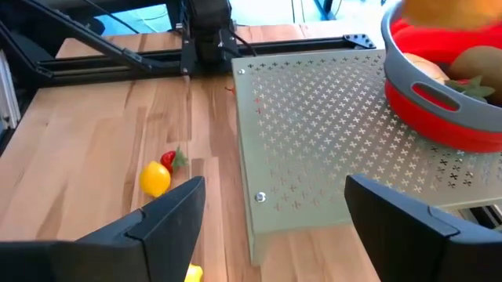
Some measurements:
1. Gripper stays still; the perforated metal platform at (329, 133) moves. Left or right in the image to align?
left
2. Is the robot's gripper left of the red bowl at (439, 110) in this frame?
yes
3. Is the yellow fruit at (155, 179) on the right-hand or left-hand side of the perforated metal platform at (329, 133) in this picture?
left
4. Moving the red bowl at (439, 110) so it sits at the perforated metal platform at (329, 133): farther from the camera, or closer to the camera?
farther
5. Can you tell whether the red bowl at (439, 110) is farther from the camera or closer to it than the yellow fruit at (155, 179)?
closer
